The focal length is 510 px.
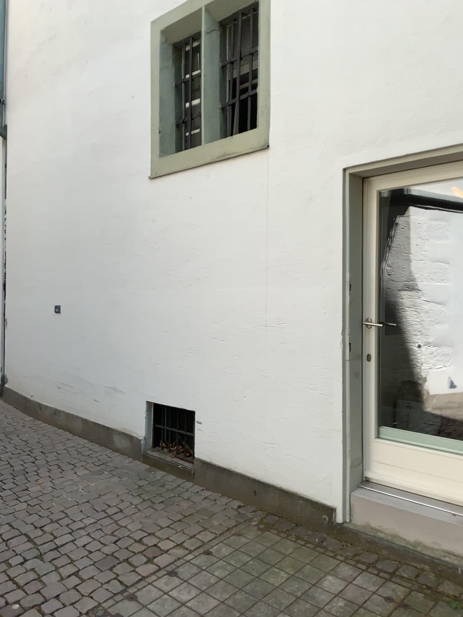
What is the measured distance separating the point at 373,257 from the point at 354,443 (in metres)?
1.12

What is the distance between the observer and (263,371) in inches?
133

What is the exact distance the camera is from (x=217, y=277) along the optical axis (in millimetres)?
3682

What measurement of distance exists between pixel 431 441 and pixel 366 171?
1569mm

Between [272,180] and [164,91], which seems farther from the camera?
[164,91]

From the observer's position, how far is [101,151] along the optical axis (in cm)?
475

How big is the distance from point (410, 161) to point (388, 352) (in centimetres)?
168

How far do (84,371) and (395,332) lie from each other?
9.39 feet

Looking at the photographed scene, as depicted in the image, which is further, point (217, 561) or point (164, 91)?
point (164, 91)

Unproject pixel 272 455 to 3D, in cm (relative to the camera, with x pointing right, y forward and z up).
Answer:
(26, 333, -96)

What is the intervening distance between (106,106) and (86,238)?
1227 millimetres

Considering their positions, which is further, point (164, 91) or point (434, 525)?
point (164, 91)

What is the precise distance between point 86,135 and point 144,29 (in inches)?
45.1

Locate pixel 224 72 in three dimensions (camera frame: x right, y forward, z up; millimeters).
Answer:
(-61, 3838, 1753)

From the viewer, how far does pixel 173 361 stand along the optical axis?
4004 mm

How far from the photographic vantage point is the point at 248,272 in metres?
3.47

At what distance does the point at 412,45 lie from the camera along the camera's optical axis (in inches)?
105

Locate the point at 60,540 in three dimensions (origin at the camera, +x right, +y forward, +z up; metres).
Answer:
(-1.02, 3.06, -1.39)

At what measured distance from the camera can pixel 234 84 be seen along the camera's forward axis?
12.5 ft

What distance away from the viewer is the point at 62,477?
393 cm

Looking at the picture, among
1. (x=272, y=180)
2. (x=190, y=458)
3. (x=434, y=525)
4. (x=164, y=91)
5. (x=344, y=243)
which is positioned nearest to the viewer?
(x=434, y=525)

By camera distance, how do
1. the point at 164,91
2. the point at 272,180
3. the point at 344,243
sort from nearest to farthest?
the point at 344,243 → the point at 272,180 → the point at 164,91

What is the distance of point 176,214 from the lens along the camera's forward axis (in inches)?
158
